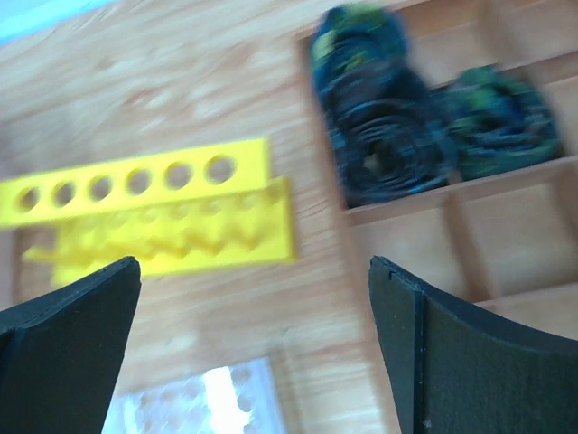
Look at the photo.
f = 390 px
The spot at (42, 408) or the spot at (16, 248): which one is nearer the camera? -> The spot at (42, 408).
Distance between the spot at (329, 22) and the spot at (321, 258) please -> 198mm.
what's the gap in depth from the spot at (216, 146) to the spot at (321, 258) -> 61mm.
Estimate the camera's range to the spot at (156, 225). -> 348mm.
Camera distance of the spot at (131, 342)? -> 343mm.
